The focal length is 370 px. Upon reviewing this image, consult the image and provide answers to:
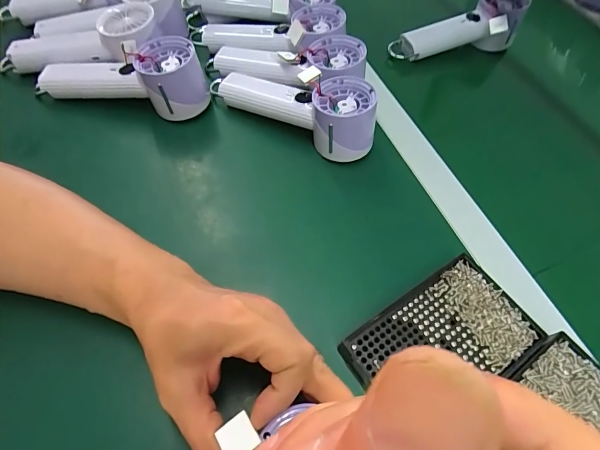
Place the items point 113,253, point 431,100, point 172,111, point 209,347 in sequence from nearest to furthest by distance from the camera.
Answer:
point 209,347
point 113,253
point 172,111
point 431,100

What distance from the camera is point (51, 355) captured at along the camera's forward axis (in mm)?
291

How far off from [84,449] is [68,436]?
1.7 centimetres

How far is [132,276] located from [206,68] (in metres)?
0.30

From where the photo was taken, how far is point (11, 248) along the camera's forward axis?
0.886ft

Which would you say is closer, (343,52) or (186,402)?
(186,402)

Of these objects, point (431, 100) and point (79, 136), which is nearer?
point (79, 136)

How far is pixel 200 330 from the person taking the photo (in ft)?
0.68

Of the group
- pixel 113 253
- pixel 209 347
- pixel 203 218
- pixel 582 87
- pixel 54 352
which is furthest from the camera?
pixel 582 87

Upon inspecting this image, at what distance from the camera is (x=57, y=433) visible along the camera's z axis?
0.887ft

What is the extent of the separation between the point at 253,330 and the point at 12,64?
446mm

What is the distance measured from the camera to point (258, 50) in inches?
17.23

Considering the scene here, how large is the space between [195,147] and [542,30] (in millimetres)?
598

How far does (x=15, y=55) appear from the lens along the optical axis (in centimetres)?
41.7

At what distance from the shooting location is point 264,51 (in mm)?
436

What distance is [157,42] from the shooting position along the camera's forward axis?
38.7 cm

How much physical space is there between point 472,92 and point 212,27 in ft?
1.34

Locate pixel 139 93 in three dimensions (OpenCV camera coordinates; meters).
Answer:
(-0.171, -0.140, 0.394)

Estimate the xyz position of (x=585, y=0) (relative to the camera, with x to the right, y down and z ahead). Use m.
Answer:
(0.452, -0.355, 0.589)

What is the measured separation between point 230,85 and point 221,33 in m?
0.10

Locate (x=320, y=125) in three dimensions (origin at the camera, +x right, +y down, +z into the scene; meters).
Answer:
(0.021, -0.099, 0.366)

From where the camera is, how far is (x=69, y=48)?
16.41 inches

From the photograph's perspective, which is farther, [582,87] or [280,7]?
[582,87]
